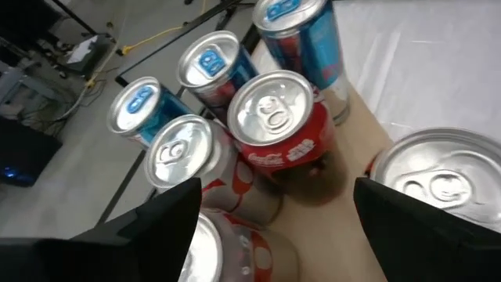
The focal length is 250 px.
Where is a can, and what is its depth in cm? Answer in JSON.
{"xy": [216, 69], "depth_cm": 16.9}
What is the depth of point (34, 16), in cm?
280.8
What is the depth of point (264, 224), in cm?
23.3
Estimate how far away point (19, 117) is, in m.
2.44
